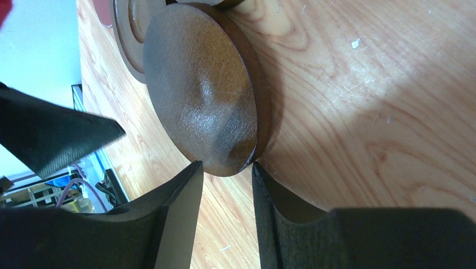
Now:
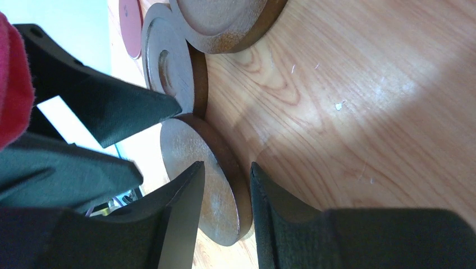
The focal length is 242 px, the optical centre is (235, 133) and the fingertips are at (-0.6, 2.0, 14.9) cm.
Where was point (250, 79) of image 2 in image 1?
[251, 30]
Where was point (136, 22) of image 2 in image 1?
out of view
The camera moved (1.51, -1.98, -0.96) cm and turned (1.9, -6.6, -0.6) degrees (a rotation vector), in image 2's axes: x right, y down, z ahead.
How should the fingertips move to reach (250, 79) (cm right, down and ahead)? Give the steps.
Match in image 1: (251, 30)
Lens distortion: small
With the camera's turn undone = (251, 30) rotated by (-1.9, 6.6, 0.6) degrees = (280, 38)
Parallax in y = 38 - 79 = -41 px
Pixels from centre = 38 - 133 = -95 px
Depth = (focal length * move down - pixels from centre * move ahead) / parallax = (242 * (-1.98) - (-95) * (-0.96)) / (-41) = (-479.16 - 91.2) / (-41) = -570.36 / (-41) = 13.9 cm
Right of the camera = (x - centre x) * depth / focal length = (250 - 235) * 13.9 / 242 = 0.9 cm
Down from the camera = (y - centre y) * depth / focal length = (79 - 133) * 13.9 / 242 = -3.1 cm
From the fingertips = (right, down, depth) - fingertips = (0.9, -3.1, 13.9) - (-0.6, 2.0, 14.9) = (1.5, -5.1, -1.0) cm
Between the fingers? no
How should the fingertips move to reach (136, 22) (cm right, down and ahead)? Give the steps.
Match in image 1: out of view, so can't triangulate
Estimated depth ~ 26.3 cm
Right of the camera ~ -10.9 cm
Down from the camera ~ -12.2 cm
From the fingertips = (right, down, depth) - fingertips = (-10.9, -12.2, 26.3) - (-0.6, 2.0, 14.9) = (-10.3, -14.2, 11.4) cm
Between the fingers? no
